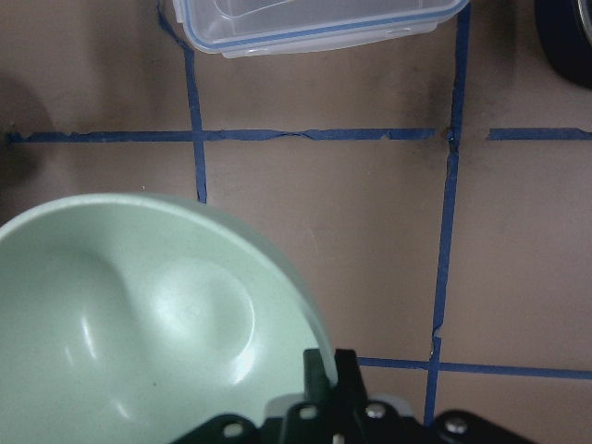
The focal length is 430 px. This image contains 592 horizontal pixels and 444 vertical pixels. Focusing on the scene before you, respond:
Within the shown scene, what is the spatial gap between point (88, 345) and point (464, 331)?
0.363 metres

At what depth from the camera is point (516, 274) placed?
1.338 ft

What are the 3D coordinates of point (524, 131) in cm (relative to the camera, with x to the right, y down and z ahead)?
(19.3, -7.6, 37.1)

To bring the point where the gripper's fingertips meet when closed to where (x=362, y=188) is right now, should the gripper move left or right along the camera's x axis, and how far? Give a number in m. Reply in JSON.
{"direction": "right", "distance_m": 0.046}

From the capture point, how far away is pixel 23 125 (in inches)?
17.05

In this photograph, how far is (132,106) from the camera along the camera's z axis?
0.412 meters

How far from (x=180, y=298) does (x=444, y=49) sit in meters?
0.300

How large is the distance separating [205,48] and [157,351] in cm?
22.1

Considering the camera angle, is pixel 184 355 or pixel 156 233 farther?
pixel 184 355

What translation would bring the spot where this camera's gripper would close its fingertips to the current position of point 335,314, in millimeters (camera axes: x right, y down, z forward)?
(24, 39, 286)

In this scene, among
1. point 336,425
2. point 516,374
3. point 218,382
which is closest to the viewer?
point 336,425

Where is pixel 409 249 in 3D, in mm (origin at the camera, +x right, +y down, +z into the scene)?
(104, 29, 415)

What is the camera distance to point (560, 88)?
1.170ft

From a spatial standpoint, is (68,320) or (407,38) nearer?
(68,320)

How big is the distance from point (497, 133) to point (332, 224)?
0.550 ft

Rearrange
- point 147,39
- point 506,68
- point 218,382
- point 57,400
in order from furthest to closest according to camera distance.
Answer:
point 147,39 > point 506,68 > point 218,382 > point 57,400

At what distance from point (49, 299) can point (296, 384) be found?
0.345 feet

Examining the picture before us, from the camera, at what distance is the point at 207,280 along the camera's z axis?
0.626ft

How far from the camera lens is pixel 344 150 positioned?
39.5 centimetres

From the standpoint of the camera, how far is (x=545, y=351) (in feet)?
1.399

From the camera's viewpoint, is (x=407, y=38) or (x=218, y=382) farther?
(x=407, y=38)

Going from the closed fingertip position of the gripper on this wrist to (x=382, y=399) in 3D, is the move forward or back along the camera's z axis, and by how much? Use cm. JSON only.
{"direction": "back", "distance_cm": 4.0}

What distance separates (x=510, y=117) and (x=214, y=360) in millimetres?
318

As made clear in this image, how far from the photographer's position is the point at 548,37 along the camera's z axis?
0.336 m

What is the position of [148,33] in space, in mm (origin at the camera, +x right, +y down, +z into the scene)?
(-140, -170, 390)

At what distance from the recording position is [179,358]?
0.651 feet

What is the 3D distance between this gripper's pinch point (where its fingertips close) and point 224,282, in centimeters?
6.3
